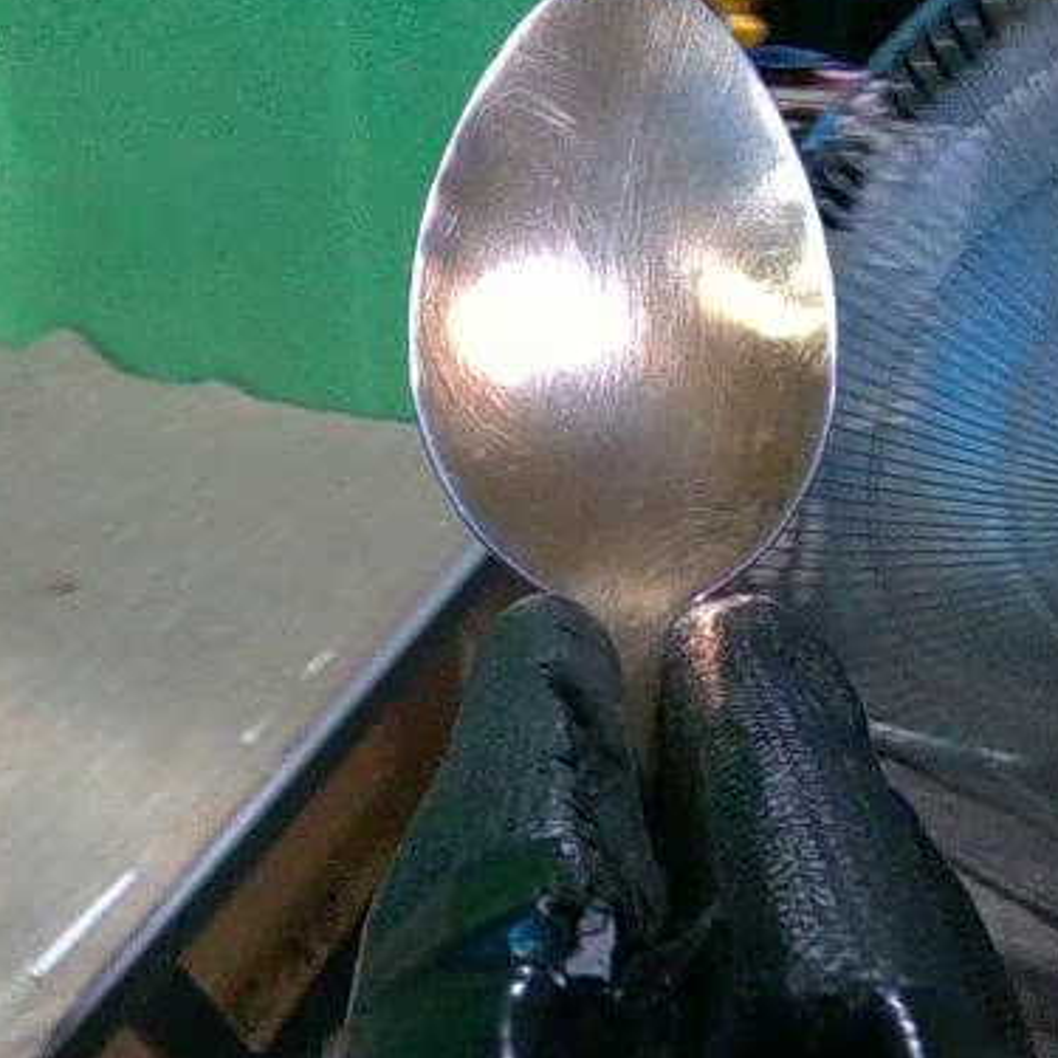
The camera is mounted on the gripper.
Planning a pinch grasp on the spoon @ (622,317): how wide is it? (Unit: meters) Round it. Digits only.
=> 0.05
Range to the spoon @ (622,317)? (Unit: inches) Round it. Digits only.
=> 5
